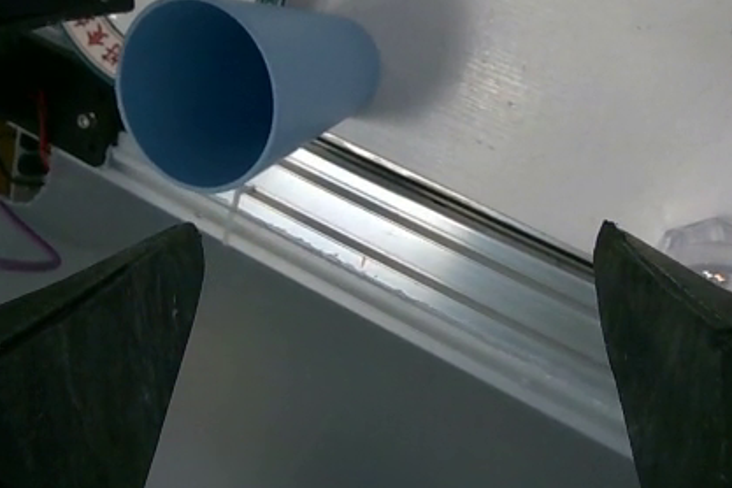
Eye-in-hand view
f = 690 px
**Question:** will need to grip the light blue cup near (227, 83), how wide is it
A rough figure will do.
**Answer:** Around 11 centimetres across.

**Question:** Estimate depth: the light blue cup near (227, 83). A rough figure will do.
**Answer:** Its depth is about 36 centimetres.

